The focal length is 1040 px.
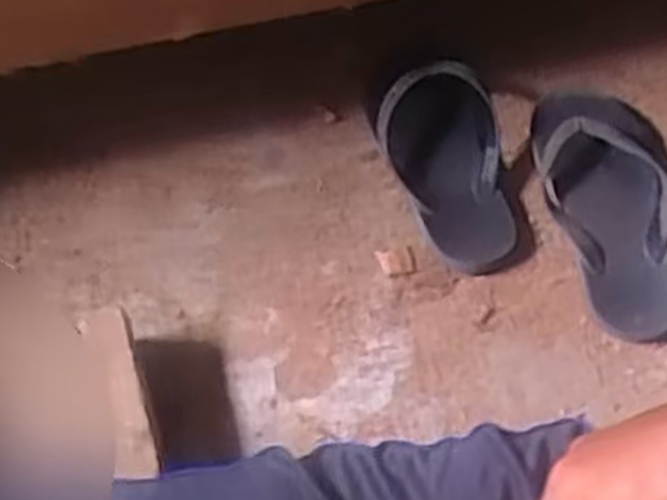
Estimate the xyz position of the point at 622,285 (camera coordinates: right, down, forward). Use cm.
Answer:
(23.0, 2.9, 81.8)

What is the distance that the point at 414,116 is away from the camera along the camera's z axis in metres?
0.903

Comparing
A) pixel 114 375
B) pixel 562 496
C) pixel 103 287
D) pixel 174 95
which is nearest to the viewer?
pixel 562 496

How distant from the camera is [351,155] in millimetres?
927

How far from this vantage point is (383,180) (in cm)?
91.1

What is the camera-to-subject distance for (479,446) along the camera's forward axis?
560 mm

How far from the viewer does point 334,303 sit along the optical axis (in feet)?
2.756

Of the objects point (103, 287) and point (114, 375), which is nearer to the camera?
point (114, 375)

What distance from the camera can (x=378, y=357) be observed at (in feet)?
2.654

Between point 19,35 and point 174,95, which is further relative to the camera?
point 174,95

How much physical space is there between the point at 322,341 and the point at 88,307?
7.52 inches

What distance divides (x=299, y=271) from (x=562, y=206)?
0.735ft

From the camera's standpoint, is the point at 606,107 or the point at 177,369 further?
the point at 606,107

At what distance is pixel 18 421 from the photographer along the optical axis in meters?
0.720

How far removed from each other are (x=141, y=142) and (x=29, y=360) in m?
0.287

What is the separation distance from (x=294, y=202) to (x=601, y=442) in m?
0.479

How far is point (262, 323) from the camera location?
2.739ft

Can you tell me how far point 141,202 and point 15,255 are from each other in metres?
0.108

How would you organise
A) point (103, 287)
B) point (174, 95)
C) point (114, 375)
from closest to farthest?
1. point (114, 375)
2. point (103, 287)
3. point (174, 95)

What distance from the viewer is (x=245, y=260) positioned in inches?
34.42

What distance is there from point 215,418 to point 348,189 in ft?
0.776

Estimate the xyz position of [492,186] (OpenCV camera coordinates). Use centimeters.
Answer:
(13.4, -5.4, 87.2)

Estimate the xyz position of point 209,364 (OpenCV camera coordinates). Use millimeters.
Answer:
(-92, 86, 815)
